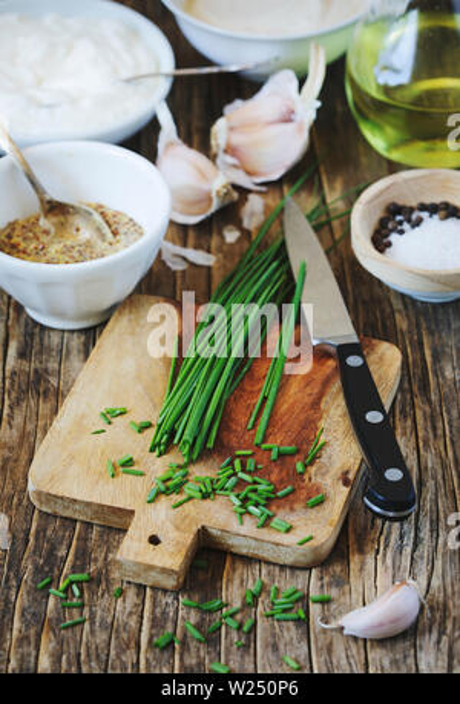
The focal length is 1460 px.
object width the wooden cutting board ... 6.1 inches
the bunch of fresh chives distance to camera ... 29.2 inches
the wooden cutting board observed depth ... 26.7 inches
